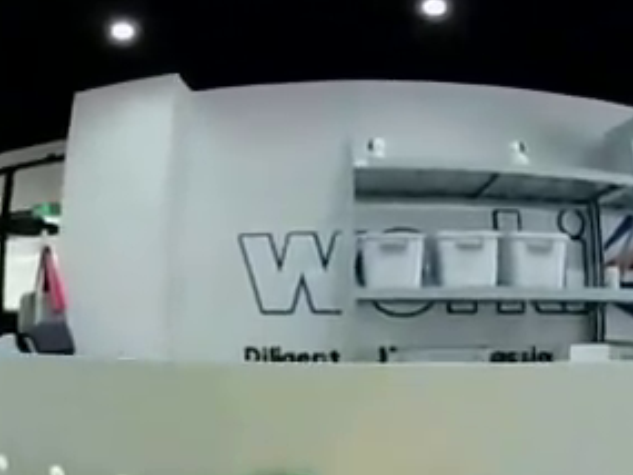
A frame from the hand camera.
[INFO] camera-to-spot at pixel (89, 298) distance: 2.4m.
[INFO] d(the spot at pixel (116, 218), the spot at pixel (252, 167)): 0.8m.
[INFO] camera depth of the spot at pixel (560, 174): 2.0m.
